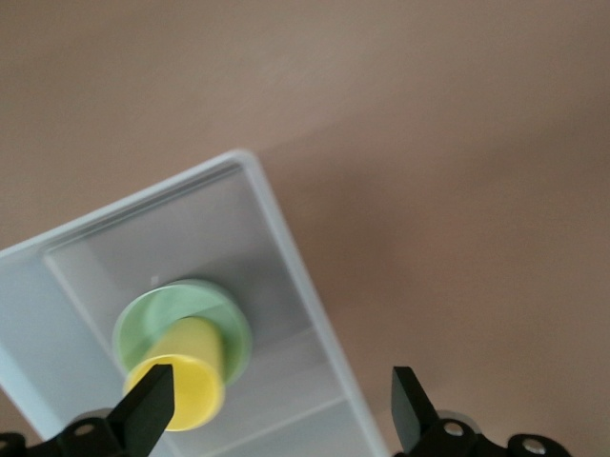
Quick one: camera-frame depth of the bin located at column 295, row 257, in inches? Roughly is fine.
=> 15
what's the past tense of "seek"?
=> The past tense of "seek" is "sought".
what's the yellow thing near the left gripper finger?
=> It's a yellow cup, tipped so its open end faces the lower left.
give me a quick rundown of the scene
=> A pale grey-white bin sits at the lower left on a plain brown surface, with a yellow cup and a light green round dish inside it. Black gripper fingers show along the bottom edge, and the image is a bit blurry.
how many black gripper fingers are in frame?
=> Two fingers
